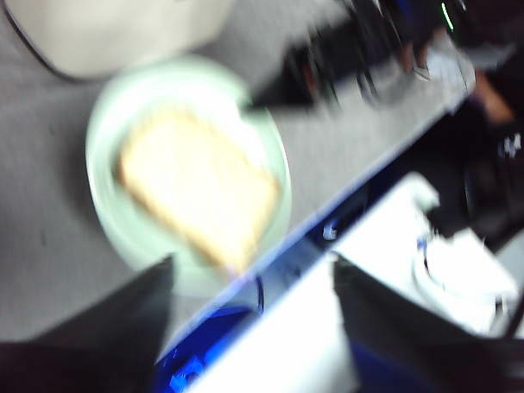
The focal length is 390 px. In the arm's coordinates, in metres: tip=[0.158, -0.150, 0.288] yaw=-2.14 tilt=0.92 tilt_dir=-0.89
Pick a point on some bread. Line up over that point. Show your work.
Bread: at (197, 181)
Going straight down, the gripper lands at: (138, 352)
Offset right in the image: about 0.014 m
Offset up in the image: about 0.117 m
Image right, in the arm's axes = (cos(yaw), sin(yaw)) = (cos(-2.14), sin(-2.14)) = (-0.539, -0.842)
Image up, in the arm's axes = (-sin(yaw), cos(yaw)) = (0.842, -0.539)
Move = offset right * image right + offset up * image up = 0.014 * (-0.539, -0.842) + 0.117 * (0.842, -0.539) = (0.091, -0.075) m
Target = tip + move = (0.158, -0.150) + (0.091, -0.075) = (0.249, -0.225) m
Distance to move = sqrt(0.091^2 + (-0.075)^2) = 0.118 m
Lined up already (within 0.02 m)? 0.118 >= 0.02, so no
